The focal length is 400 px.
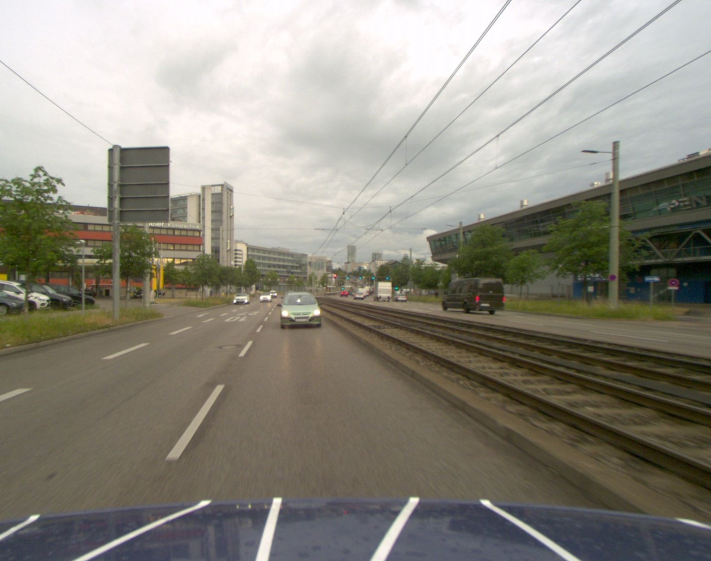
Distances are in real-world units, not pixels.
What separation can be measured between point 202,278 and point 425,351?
37473 millimetres

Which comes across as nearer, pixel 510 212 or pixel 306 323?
pixel 306 323

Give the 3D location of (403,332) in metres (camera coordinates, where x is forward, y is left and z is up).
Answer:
(16.22, -1.62, -2.02)

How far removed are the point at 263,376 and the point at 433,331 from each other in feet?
30.3

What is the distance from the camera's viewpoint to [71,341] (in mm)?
12609

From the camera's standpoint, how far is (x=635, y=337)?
53.9ft

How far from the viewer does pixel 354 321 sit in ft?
70.2

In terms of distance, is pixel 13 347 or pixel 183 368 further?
pixel 13 347

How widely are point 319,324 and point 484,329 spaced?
22.0ft

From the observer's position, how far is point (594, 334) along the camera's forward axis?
16976 mm

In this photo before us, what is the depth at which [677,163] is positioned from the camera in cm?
5177

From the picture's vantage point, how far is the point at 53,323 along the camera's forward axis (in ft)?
45.2

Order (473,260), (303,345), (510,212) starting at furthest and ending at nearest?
(510,212) > (473,260) > (303,345)

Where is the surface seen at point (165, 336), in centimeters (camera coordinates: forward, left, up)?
(1470, 757, -220)

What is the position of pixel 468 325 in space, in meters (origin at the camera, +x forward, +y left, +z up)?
(18.42, -4.51, -1.97)

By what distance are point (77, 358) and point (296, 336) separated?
716 cm

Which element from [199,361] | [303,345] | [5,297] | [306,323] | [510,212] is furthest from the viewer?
[510,212]

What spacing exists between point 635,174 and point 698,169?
22.4 feet

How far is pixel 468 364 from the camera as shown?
9527 mm

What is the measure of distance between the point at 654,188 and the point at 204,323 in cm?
5542

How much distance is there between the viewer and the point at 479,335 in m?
15.8

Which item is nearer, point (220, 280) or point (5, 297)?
point (5, 297)

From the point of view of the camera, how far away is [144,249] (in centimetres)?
2198
